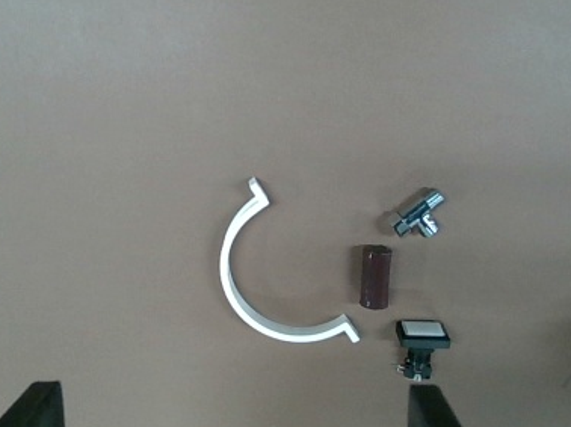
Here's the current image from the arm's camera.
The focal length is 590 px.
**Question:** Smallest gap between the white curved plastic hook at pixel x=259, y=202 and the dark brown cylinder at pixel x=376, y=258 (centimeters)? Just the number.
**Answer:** 1.9

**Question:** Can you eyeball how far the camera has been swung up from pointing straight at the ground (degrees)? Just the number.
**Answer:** 13

